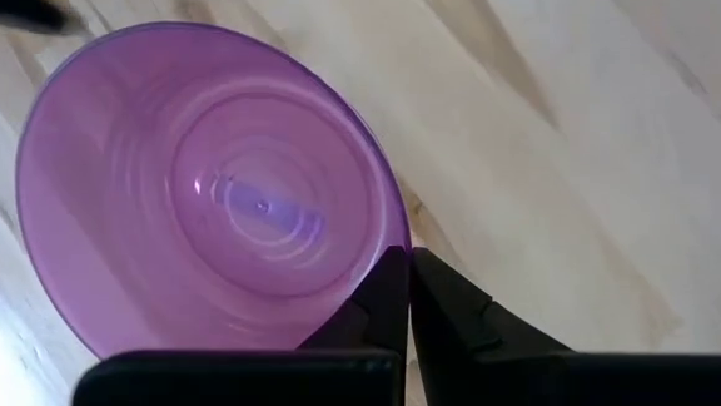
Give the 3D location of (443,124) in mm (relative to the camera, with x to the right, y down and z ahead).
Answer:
(51, -48, 247)

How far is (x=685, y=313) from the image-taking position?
223 mm

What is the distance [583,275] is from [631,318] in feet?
0.12

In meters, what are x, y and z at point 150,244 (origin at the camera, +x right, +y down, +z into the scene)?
(-0.073, 0.015, 0.143)

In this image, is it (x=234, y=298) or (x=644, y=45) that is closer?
(x=234, y=298)

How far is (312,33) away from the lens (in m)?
0.26

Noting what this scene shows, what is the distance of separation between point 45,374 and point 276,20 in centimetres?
28.5

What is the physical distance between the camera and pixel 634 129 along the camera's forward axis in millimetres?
231

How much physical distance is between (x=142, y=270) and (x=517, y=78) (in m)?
0.22

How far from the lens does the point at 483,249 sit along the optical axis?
0.791 feet

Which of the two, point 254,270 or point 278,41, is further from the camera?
point 278,41

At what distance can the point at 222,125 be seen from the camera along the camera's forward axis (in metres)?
0.14

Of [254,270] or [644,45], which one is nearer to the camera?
[254,270]

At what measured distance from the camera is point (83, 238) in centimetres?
13.6

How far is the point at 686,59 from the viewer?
228mm

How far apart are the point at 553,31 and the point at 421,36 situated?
0.261 ft

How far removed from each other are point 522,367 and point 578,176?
0.732ft

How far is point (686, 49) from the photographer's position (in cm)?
22.8

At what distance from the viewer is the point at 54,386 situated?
279 mm

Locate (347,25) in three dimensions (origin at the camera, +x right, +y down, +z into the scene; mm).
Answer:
(-8, -113, 258)

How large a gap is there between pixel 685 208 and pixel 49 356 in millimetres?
415
